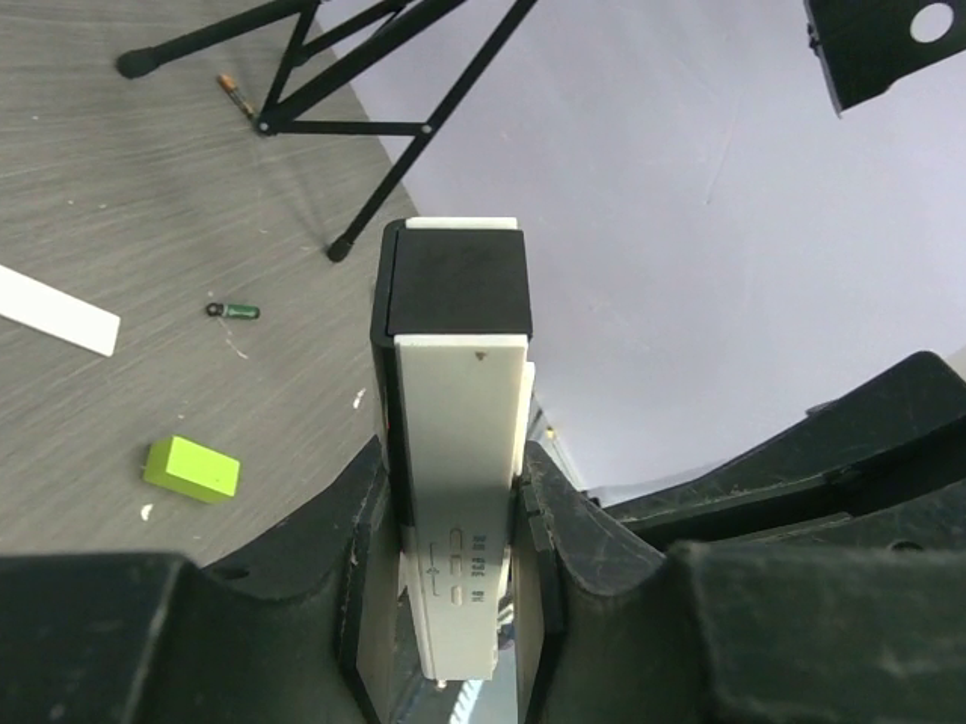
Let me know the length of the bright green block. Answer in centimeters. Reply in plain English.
At full length, the bright green block measures close to 5.6 centimeters.
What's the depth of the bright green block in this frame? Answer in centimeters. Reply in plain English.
Relative to the camera, the bright green block sits at a depth of 39.8 centimeters.
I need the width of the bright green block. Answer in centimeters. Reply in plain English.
The width across the bright green block works out to 3.0 centimeters.
